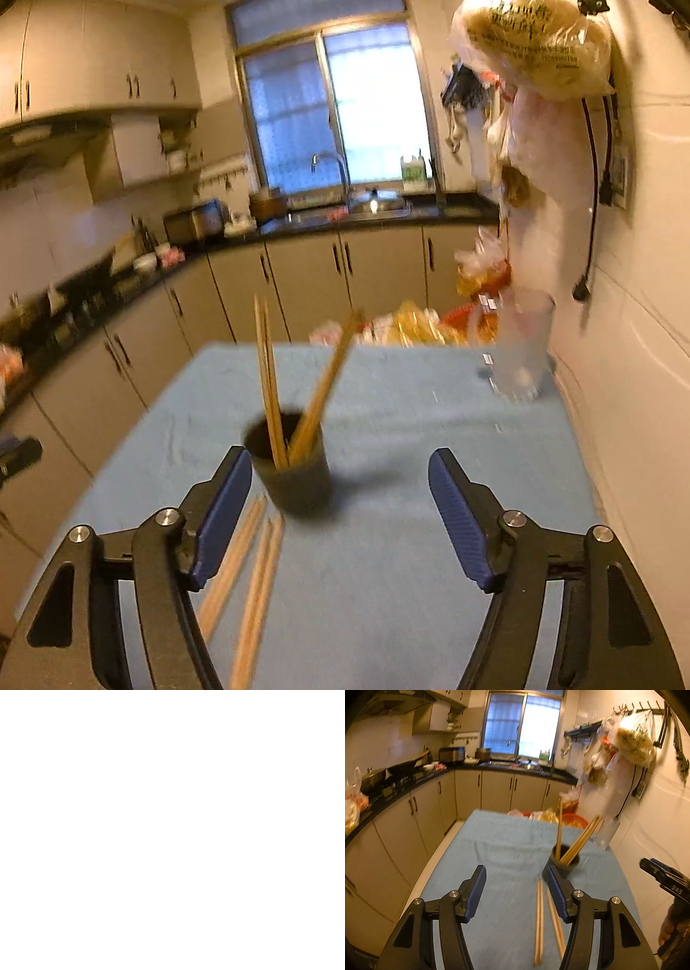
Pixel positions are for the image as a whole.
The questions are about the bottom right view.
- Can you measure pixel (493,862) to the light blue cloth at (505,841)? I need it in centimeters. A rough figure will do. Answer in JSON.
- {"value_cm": 11}
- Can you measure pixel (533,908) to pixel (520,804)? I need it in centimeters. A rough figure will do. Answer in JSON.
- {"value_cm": 137}
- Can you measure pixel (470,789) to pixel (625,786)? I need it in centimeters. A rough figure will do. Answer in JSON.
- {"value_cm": 152}
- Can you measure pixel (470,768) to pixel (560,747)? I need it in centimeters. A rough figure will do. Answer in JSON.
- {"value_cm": 127}
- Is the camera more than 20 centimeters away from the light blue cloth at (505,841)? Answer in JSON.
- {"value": true}
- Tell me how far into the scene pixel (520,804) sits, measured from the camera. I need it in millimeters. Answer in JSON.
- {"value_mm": 1550}
